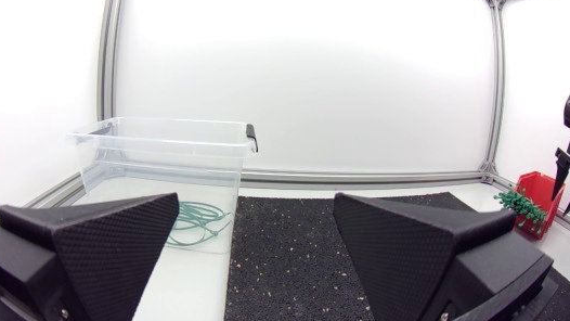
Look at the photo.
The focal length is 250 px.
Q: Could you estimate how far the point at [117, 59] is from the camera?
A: Seen from the camera, the point at [117, 59] lies at a depth of 49.9 centimetres.
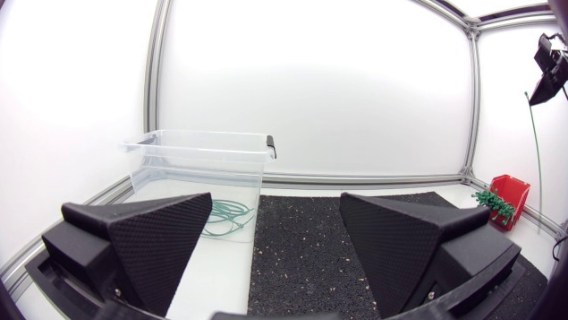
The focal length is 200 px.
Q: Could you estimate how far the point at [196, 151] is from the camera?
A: Seen from the camera, the point at [196, 151] lies at a depth of 27.3 centimetres.
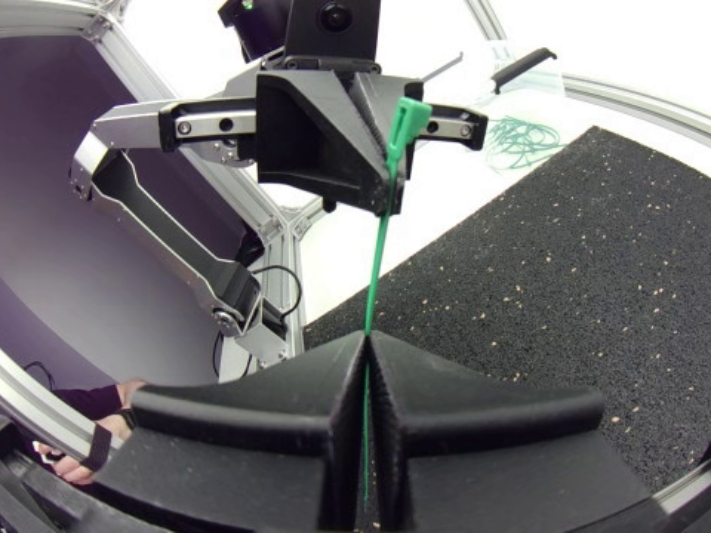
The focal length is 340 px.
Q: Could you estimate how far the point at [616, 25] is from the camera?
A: Seen from the camera, the point at [616, 25] lies at a depth of 31.0 centimetres.
